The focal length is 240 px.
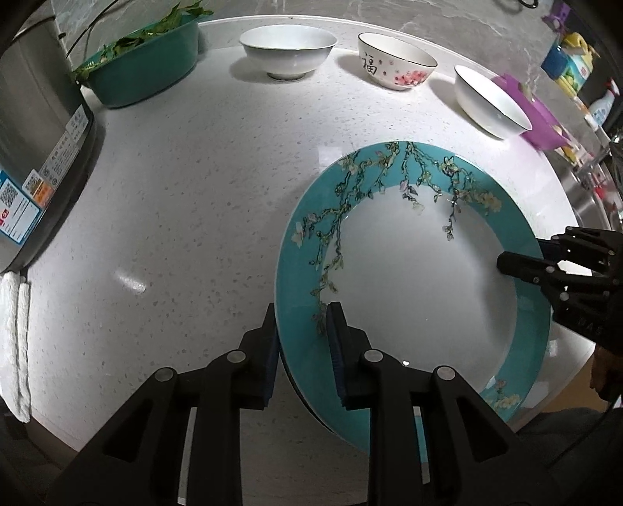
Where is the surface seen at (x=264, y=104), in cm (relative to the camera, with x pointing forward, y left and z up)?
(19.6, 3.7, 13.9)

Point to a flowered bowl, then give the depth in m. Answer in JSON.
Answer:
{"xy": [398, 61], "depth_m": 0.200}

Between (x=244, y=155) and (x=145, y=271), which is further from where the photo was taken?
(x=244, y=155)

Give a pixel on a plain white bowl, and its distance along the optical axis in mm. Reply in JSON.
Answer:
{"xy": [287, 51], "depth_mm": 182}

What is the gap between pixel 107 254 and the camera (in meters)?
0.124

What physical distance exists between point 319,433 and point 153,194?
0.185 metres

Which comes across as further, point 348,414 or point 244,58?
point 244,58

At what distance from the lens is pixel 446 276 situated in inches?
5.56

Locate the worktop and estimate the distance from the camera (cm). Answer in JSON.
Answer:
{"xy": [175, 234], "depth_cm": 13.5}

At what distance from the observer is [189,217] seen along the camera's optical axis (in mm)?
140

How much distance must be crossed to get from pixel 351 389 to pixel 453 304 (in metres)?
0.108

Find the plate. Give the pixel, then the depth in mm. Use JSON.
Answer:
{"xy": [413, 281], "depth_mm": 138}

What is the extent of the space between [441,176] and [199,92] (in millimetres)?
252

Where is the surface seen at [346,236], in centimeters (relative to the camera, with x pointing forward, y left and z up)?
(14.9, -2.7, 0.9)

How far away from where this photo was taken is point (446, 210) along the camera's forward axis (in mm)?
162

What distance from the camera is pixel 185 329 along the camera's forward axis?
0.374 ft

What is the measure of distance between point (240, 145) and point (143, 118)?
133 mm

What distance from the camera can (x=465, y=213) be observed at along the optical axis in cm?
16.2

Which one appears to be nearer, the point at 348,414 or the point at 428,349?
the point at 348,414

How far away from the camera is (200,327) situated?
0.115m

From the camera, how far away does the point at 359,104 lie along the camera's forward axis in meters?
0.215
